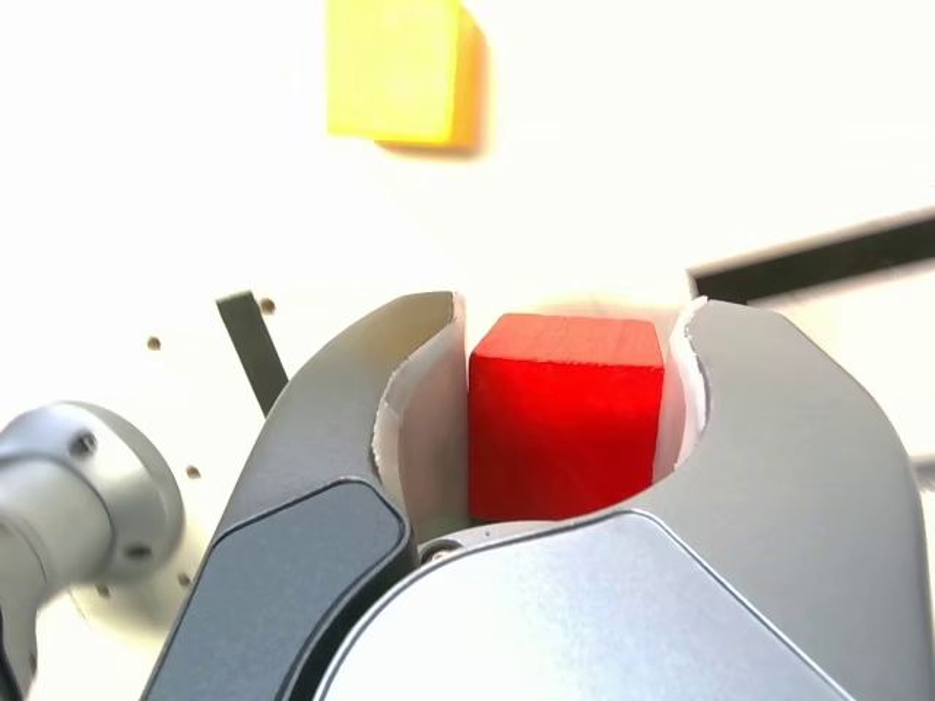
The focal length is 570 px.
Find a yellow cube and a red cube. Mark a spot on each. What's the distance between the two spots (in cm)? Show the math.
Yellow cube: pixel (403, 57), depth ~ 16.4 cm
Red cube: pixel (566, 387), depth ~ 11.4 cm
Difference across the image ~ 10.0 cm
Depth difference = 16.4 - 11.4 = 5.0 cm
Distance = sqrt(difference across the image**2 + depth difference**2) = sqrt(10.0**2 + 5.0**2) = 11.2 cm
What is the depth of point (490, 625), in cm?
5.4
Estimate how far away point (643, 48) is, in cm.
18.5
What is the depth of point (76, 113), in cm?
23.7
